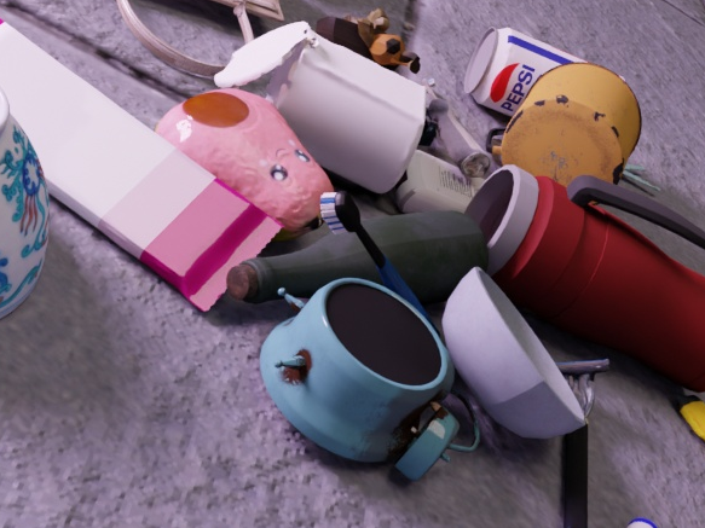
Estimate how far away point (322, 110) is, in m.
0.67
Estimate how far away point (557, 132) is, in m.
0.84
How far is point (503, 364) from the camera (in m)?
0.60
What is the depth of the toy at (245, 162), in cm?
63.5
